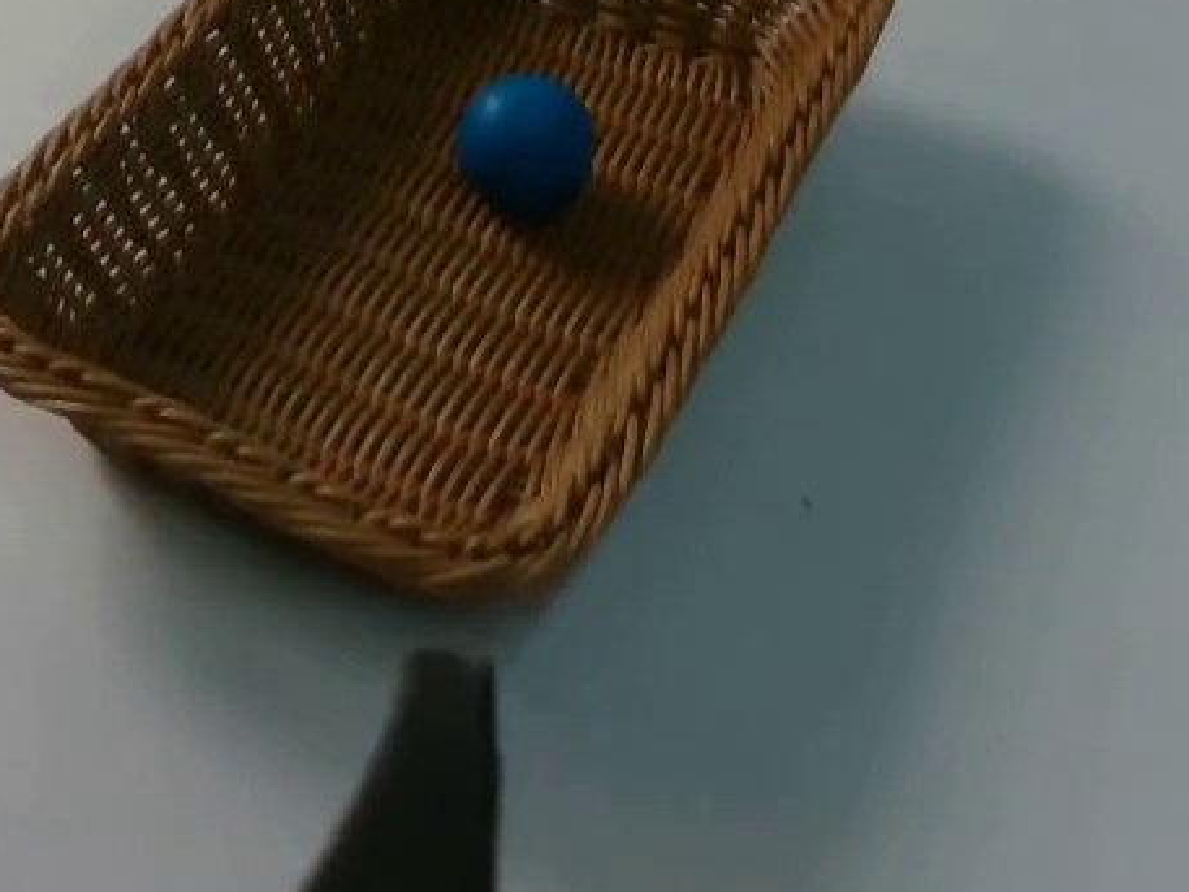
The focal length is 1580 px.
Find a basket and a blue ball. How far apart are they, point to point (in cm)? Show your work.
Basket: pixel (243, 274), depth: about 51.6 cm
Blue ball: pixel (526, 131), depth: about 50.5 cm
Difference across the image: about 10.2 cm
Depth difference = 51.6 - 50.5 = 1.1 cm
Distance = sqrt(difference across the image^2 + depth difference^2) = sqrt(10.2^2 + 1.1^2) = 10.3 cm
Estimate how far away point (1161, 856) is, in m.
0.402
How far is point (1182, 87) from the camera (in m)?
0.596
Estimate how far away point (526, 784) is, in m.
0.412
